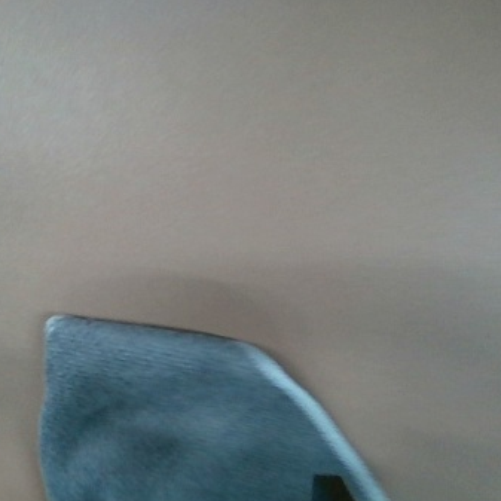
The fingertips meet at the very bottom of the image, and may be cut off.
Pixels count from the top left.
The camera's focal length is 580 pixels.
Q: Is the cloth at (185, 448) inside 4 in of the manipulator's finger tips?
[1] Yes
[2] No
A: 1
